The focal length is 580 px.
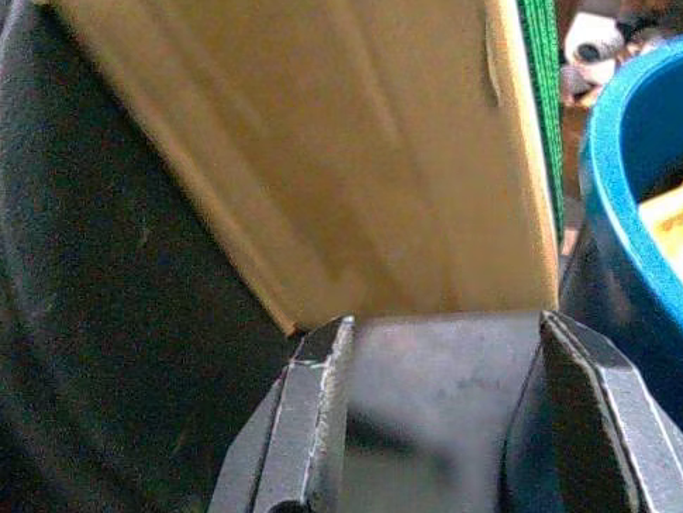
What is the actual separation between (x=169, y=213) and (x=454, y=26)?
0.133m

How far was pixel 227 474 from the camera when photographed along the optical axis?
74 mm

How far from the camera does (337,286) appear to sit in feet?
0.885

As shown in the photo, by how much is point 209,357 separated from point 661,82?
10.97 inches

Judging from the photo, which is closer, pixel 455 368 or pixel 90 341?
pixel 90 341

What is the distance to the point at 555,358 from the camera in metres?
0.098

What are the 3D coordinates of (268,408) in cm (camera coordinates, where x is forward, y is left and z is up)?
(8.2, 1.0, -2.2)

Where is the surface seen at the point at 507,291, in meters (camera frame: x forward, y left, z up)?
(0.243, -0.072, -0.015)

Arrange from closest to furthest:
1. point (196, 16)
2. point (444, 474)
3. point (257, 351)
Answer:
point (196, 16) < point (257, 351) < point (444, 474)

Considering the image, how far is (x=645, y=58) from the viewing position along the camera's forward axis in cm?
30.3

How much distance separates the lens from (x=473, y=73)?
0.175 m

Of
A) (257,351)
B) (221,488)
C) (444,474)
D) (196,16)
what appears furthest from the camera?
(444,474)

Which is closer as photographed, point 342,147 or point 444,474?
point 342,147

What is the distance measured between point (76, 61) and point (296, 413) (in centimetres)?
16.5

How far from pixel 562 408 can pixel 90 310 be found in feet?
0.506

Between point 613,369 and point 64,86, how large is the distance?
18.2 cm

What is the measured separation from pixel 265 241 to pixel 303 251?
1.7cm

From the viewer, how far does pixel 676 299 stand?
0.613 feet

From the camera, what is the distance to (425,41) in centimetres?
17.0

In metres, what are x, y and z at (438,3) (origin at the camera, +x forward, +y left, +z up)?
(0.161, -0.028, 0.071)

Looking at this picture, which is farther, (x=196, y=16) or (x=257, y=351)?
(x=257, y=351)

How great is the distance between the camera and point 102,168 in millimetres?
203

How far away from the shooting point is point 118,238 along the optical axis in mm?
208
